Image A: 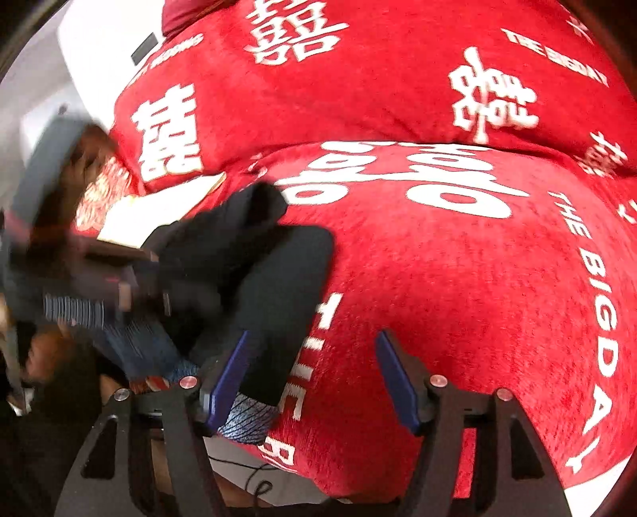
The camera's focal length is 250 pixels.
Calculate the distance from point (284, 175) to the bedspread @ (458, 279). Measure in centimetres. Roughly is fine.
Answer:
About 39 cm
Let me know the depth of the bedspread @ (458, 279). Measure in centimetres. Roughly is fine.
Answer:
About 17 cm
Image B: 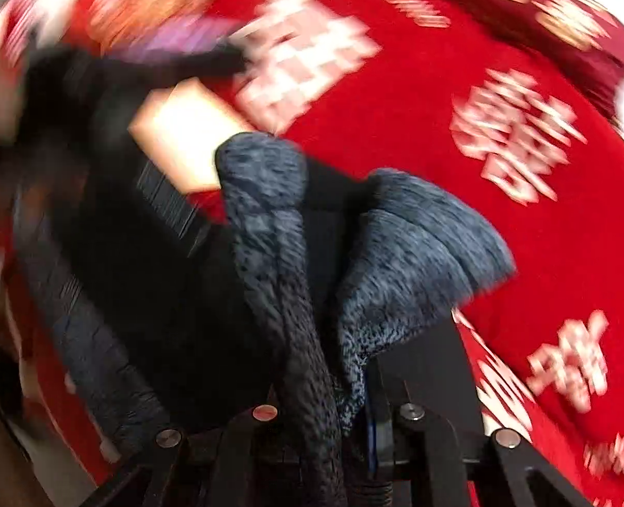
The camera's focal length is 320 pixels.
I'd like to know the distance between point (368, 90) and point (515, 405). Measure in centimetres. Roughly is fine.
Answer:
About 60 cm
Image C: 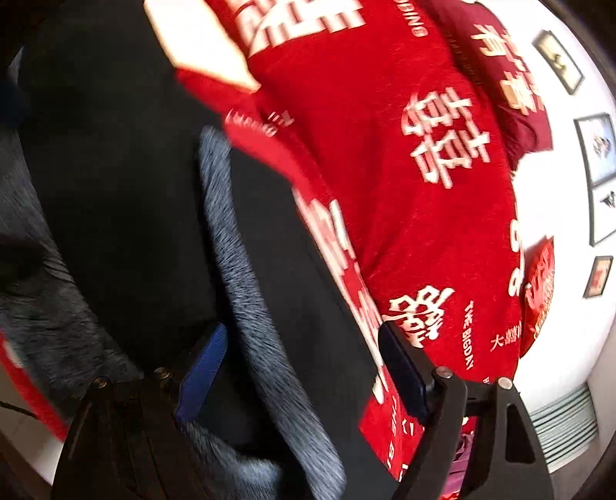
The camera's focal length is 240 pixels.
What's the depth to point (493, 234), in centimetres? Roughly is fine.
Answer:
About 48 cm
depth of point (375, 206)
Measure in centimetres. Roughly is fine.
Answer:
About 47 cm
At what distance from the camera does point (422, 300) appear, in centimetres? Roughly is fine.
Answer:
About 54 cm
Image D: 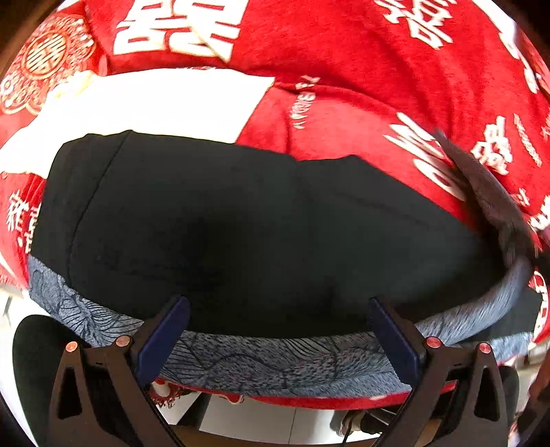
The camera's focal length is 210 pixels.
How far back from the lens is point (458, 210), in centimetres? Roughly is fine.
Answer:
About 22 cm
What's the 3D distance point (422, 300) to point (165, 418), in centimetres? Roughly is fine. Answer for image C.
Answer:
About 60 cm
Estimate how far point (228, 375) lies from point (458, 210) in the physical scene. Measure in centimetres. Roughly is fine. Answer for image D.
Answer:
About 34 cm
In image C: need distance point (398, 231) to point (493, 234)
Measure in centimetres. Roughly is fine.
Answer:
About 30 cm
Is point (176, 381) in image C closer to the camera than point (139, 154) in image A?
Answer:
Yes
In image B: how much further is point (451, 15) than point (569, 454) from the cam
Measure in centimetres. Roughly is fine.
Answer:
About 12 cm
